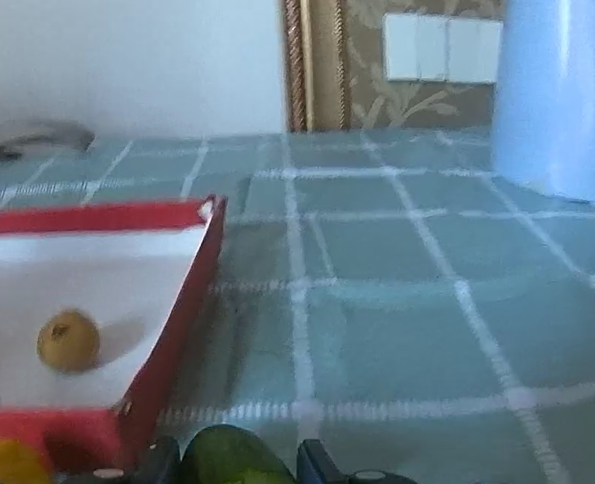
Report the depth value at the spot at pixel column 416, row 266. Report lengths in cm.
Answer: 33.1 centimetres
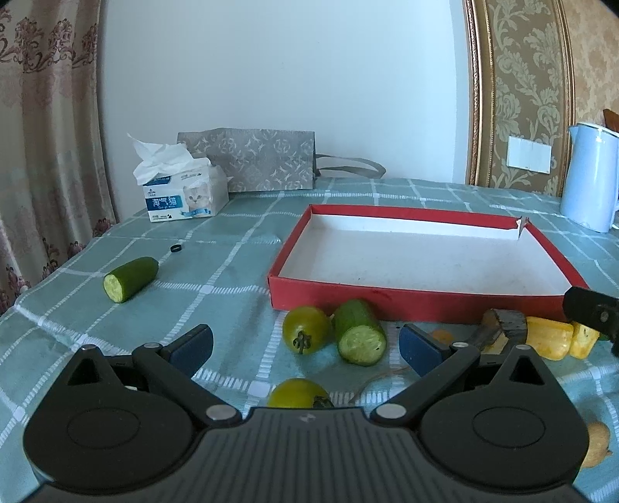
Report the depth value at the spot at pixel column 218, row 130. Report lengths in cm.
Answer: 53.8 centimetres
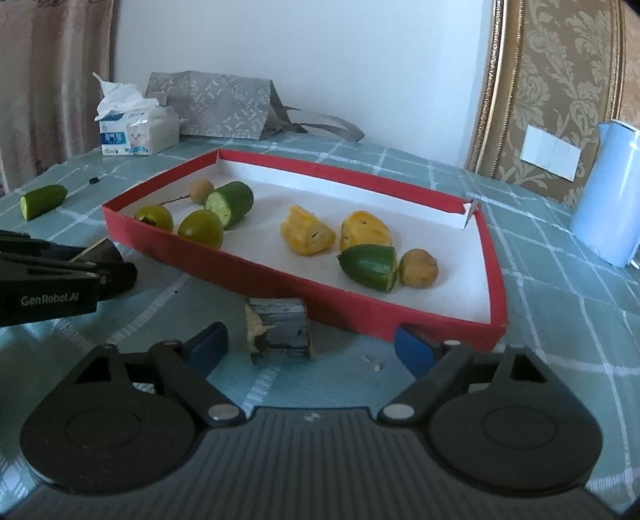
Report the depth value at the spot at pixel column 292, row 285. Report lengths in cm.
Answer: 16.8 centimetres
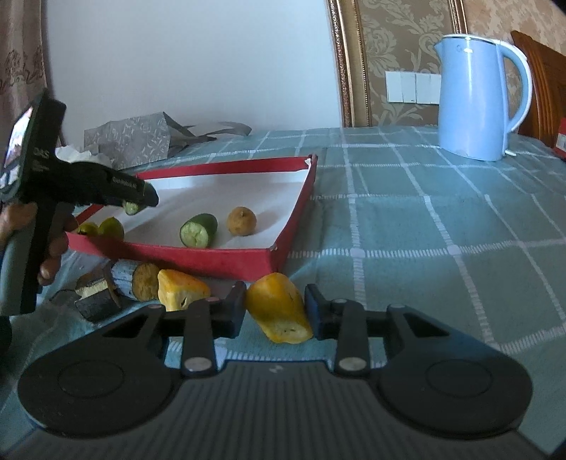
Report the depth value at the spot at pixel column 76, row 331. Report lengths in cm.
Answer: 16.9 centimetres
